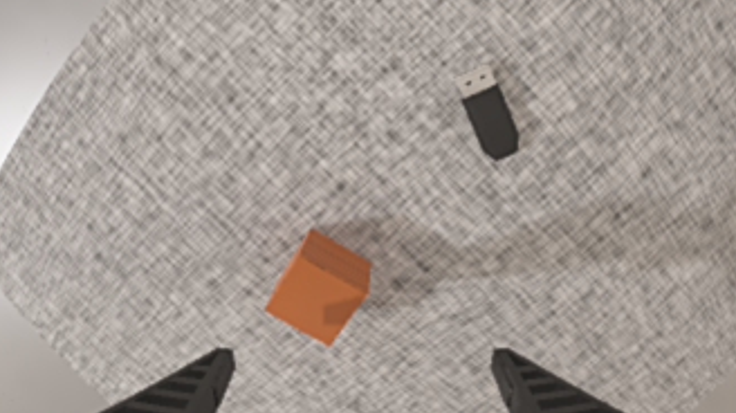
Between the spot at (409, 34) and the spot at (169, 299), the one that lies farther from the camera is the spot at (169, 299).
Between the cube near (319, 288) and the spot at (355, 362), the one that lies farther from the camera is the spot at (355, 362).
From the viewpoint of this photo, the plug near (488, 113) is 17.7 centimeters away.
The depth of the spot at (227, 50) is 18.1 centimeters.
